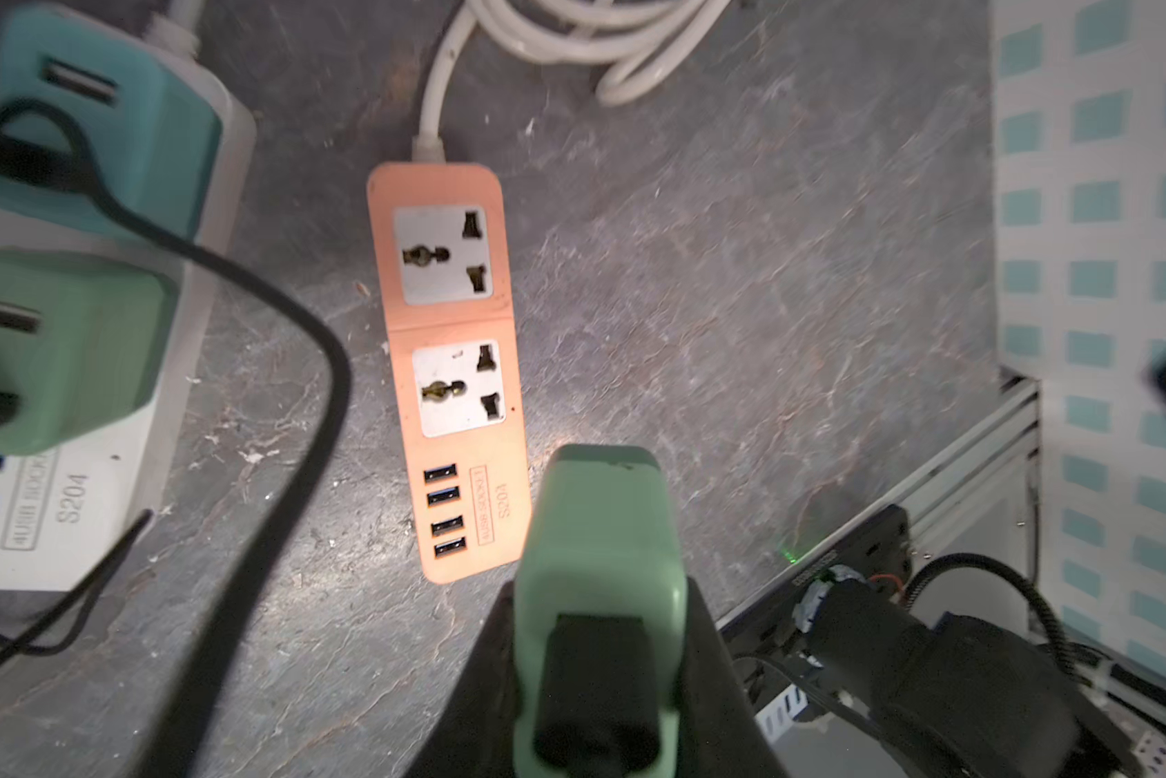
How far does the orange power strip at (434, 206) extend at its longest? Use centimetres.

15.6

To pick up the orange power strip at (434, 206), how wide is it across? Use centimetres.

4.8

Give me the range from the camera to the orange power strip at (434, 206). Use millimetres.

173

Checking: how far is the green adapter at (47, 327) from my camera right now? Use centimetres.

10.0

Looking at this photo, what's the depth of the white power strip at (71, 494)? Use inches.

5.5

